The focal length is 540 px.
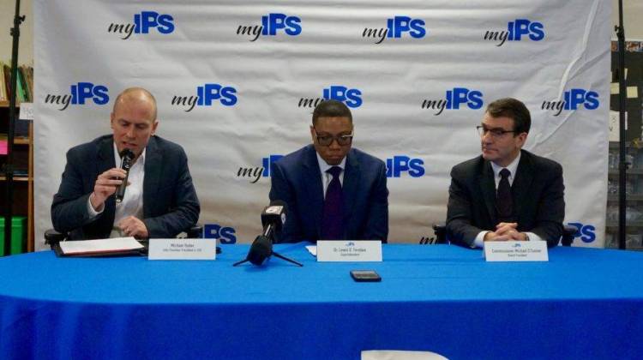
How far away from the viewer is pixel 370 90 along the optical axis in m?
3.69

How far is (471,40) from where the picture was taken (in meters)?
3.71

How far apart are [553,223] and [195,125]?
229 centimetres

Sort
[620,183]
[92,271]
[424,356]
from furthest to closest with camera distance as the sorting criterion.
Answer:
[620,183] > [92,271] > [424,356]

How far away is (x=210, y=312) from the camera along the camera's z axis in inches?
55.3

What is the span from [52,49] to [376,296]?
301 centimetres

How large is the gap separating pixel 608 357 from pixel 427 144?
2.32 meters

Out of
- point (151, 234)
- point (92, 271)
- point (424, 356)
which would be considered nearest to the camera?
point (424, 356)

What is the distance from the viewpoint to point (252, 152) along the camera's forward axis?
3.67 meters

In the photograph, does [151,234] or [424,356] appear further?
[151,234]

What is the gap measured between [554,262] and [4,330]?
1831 millimetres

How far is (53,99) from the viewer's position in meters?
3.54

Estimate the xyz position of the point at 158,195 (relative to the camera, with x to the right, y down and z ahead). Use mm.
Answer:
(-846, 78, 2812)

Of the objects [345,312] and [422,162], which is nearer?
[345,312]

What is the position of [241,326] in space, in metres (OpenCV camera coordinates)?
(-0.21, 0.38, 1.42)

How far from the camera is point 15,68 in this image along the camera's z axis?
331 centimetres

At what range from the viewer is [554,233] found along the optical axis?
2.58m

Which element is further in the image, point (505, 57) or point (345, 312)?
point (505, 57)

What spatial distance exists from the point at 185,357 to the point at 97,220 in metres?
1.49

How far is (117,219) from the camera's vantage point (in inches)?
108

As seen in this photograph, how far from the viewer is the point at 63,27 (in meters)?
3.51

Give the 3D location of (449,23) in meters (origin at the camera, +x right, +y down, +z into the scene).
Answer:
(0.87, -1.07, 3.70)

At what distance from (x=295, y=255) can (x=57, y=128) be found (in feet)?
7.40
